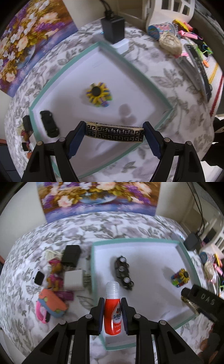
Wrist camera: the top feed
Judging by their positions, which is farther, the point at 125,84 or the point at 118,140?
the point at 125,84

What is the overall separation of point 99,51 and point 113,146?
23.3cm

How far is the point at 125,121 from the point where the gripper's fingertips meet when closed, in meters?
0.036

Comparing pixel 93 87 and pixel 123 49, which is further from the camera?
pixel 123 49

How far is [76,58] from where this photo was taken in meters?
0.184

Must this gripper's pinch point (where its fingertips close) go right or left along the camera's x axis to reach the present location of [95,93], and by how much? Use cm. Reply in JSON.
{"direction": "left", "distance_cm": 2.9}

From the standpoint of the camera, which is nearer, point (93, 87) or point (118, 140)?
point (118, 140)

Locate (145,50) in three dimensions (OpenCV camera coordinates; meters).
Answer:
(0.089, -0.133, 0.199)

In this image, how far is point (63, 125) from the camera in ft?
0.555

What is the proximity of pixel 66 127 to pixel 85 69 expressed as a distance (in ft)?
0.474

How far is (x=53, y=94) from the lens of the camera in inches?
7.62

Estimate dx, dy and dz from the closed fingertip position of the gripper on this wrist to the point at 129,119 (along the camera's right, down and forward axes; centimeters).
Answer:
(2.9, 0.3, 2.8)

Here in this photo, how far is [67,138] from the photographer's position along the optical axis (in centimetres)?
6.9

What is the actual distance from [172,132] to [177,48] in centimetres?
22.3

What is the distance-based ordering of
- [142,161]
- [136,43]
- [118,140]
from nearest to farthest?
[118,140], [142,161], [136,43]

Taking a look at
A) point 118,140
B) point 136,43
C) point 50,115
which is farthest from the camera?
point 136,43

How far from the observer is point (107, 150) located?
147 mm

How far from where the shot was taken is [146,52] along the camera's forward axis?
0.196 m

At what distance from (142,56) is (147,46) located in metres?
0.053

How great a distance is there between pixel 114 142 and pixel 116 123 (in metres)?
0.039

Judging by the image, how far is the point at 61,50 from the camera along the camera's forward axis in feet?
0.804

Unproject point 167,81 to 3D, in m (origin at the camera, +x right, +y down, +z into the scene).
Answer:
(0.124, -0.038, 0.169)

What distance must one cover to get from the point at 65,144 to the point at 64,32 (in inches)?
16.19

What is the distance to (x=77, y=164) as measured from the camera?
142 millimetres

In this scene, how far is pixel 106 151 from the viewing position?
0.146 metres

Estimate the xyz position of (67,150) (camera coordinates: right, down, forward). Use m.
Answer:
(-0.040, 0.045, 0.057)

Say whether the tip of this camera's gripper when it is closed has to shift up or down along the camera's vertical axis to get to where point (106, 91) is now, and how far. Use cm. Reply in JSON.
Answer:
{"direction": "up", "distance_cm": 4.8}
